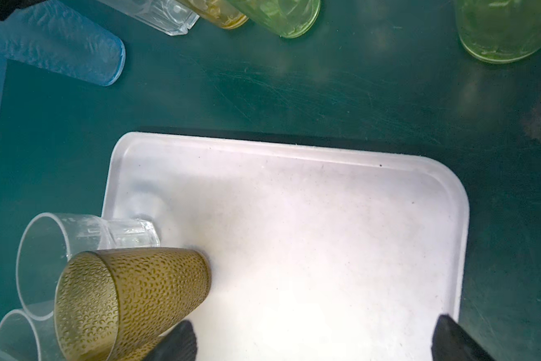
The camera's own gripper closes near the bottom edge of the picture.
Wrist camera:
Projected onto the approach axis, the distance from the fingertips to the tray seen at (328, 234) comes to 5 inches.
To reach the tray, the hand has to go right.
